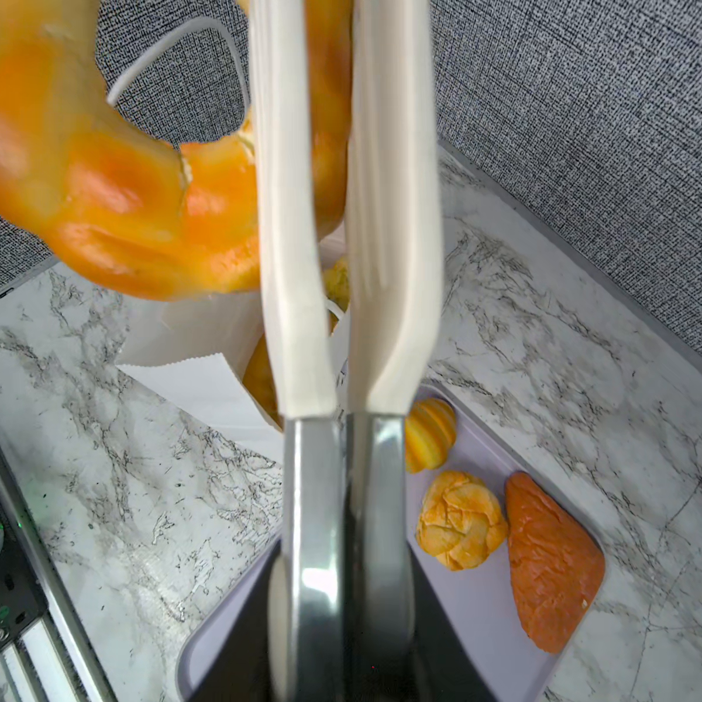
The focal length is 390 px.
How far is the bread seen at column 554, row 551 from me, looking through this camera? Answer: 14.7 in.
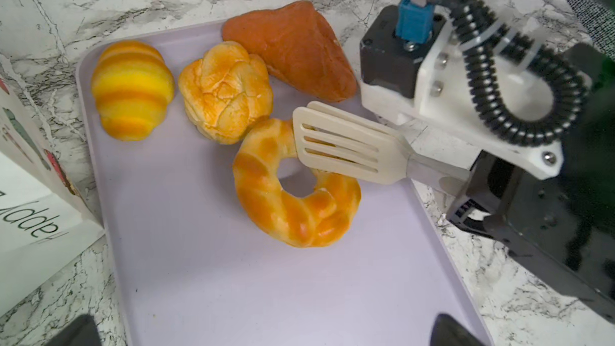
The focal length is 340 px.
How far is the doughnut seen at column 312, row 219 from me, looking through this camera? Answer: 9.8 in.
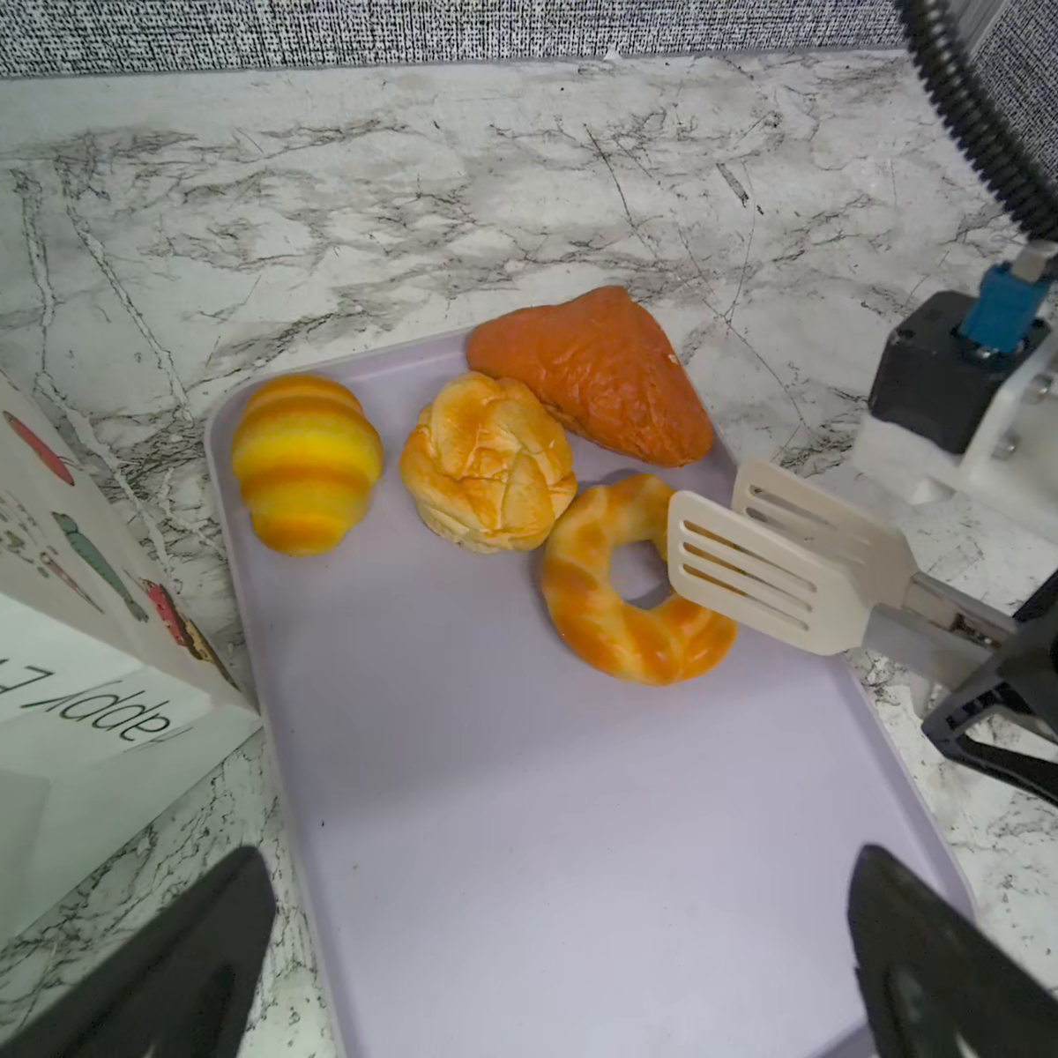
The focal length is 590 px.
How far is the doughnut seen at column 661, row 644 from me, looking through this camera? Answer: 10.9 in.
